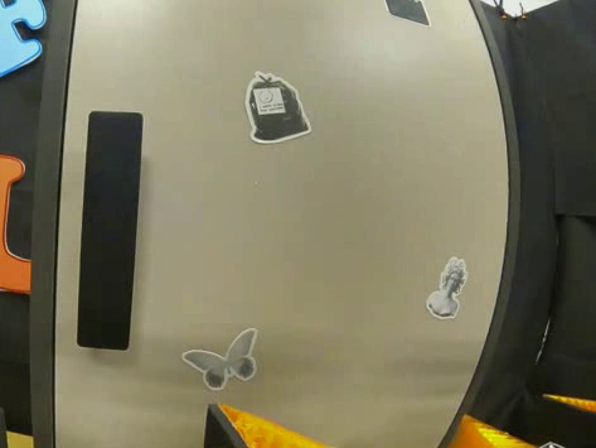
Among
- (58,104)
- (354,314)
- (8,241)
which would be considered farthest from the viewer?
(8,241)

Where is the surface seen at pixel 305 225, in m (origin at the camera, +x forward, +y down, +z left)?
(0.251, 0.001, -0.005)

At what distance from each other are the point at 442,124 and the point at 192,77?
7.29 inches

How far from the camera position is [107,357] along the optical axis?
0.216m

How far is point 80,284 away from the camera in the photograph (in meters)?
0.207

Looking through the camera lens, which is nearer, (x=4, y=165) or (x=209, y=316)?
(x=209, y=316)

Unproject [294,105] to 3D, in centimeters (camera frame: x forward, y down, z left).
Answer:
(24.9, -8.4, -0.2)

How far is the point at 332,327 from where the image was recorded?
0.847 ft

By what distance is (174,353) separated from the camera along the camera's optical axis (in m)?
0.230

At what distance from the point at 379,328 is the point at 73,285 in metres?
0.206

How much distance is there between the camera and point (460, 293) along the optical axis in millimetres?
289

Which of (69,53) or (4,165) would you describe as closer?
(69,53)

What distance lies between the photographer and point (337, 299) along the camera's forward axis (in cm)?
25.8

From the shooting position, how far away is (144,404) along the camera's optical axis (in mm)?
225

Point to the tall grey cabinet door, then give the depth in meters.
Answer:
[275,206], 0.245 meters

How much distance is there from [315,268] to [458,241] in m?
0.119

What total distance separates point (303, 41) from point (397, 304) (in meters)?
0.208

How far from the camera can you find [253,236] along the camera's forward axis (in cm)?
24.2
